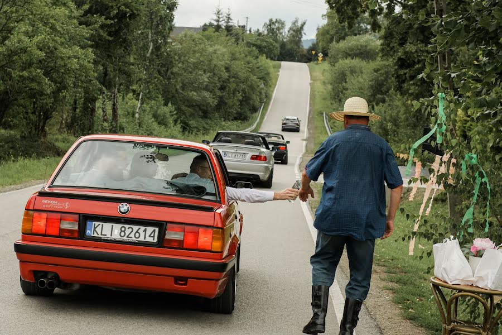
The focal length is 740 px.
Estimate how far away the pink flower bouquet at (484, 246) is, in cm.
485.2
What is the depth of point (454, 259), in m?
4.79
